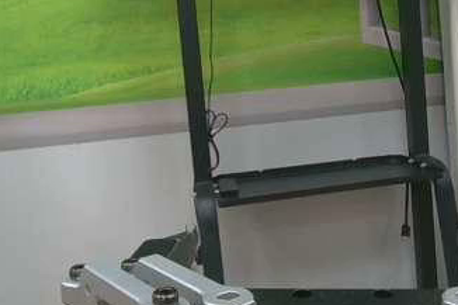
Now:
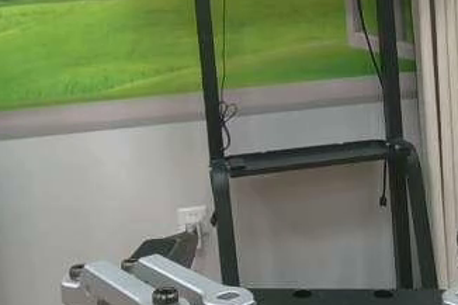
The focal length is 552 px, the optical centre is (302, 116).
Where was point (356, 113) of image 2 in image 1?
[372, 123]
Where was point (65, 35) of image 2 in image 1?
[17, 29]
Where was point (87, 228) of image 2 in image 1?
[46, 263]
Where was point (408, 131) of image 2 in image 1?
[435, 145]
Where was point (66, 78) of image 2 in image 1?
[19, 80]
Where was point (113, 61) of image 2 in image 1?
[76, 60]
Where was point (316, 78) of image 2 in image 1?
[324, 80]
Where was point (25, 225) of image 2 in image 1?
out of view
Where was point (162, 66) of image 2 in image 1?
[136, 67]
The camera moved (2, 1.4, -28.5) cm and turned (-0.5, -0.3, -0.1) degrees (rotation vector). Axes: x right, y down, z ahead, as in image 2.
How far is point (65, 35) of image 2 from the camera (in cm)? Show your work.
In image 1: (17, 29)
Lens distortion: small
Corrected for the turn = (17, 29) rotated by (0.5, 0.3, 0.1) degrees = (20, 24)
Parallax in x = 20 − 65 = -45 px
Pixels from centre = 20 − 302 = -282 px
Depth = (focal length × move right − pixels from centre × move ahead) ÷ parallax = (552 × 2 − (-282) × (-28.5)) ÷ (-45) = (1104 − 8037) ÷ (-45) = -6933 ÷ (-45) = 154.1 cm
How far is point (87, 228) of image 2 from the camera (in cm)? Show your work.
In image 1: (46, 263)
Lens distortion: small
Corrected for the turn = (46, 263) rotated by (0.5, 0.3, 0.1) degrees = (50, 257)
Parallax in x = 50 − 87 = -37 px
Pixels from centre = 50 − 302 = -252 px
Depth = (focal length × move right − pixels from centre × move ahead) ÷ parallax = (552 × 2 − (-252) × (-28.5)) ÷ (-37) = (1104 − 7182) ÷ (-37) = -6078 ÷ (-37) = 164.3 cm
